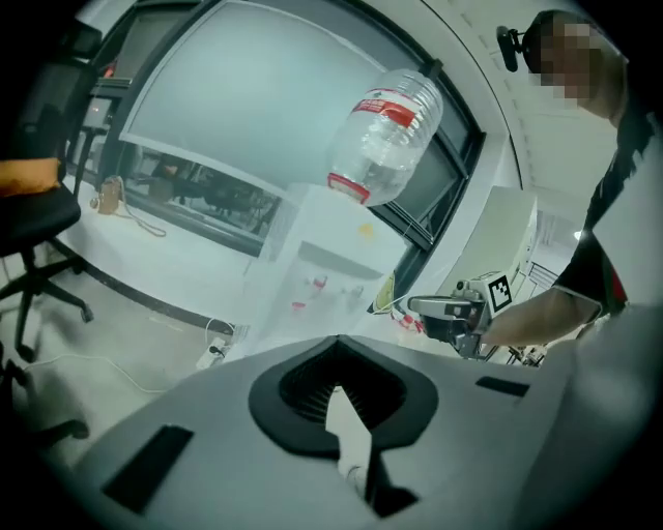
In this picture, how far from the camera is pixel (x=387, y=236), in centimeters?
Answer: The camera is 35 centimeters from pixel (x=387, y=236).
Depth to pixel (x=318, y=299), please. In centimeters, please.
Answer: Its depth is about 38 centimeters.
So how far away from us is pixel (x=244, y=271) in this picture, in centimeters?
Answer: Around 78 centimeters.
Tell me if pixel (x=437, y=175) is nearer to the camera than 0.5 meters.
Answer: no
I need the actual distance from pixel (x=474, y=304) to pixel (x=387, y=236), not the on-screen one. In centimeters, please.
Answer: Best guess: 22 centimeters.
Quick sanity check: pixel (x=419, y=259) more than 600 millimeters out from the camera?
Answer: yes
